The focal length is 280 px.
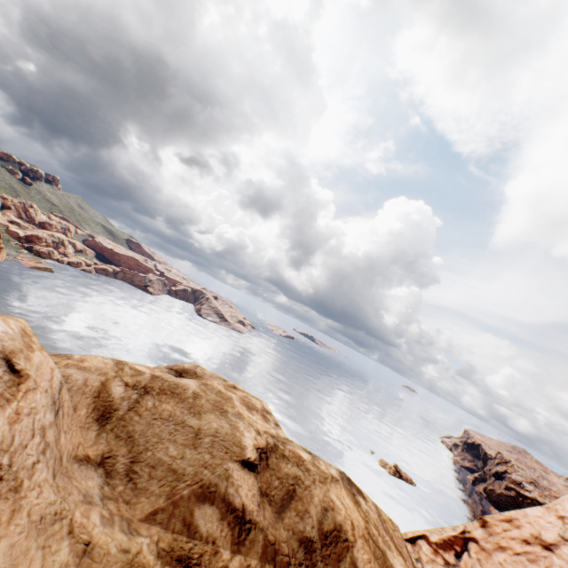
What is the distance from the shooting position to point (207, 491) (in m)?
3.12

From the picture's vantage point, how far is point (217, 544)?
2.81 metres

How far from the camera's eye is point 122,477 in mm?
3107

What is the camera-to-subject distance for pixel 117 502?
2770 millimetres

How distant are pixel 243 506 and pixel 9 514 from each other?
2065mm

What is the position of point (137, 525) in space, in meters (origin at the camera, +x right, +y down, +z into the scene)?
(-1.38, 2.28, 2.68)

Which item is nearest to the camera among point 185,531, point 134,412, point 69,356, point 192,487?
point 185,531

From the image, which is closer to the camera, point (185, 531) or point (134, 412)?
point (185, 531)

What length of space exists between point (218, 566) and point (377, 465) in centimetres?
9339

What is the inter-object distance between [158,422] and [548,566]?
63983 millimetres

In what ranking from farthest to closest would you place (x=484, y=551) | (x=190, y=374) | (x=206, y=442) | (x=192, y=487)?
(x=484, y=551), (x=190, y=374), (x=206, y=442), (x=192, y=487)

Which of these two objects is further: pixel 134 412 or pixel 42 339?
pixel 42 339

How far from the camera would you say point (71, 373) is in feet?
13.1

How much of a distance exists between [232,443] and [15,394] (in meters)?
2.48

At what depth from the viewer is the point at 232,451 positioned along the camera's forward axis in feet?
12.2

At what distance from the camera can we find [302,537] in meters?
3.14

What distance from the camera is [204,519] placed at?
9.59 feet

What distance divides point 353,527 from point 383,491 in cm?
8075

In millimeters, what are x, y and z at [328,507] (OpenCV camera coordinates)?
(553, 2755, 3506)

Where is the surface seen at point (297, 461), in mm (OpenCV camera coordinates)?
(198, 2550, 4090)

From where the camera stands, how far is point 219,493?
10.3 ft

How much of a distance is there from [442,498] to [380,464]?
744 inches

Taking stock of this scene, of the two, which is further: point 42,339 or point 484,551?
point 42,339
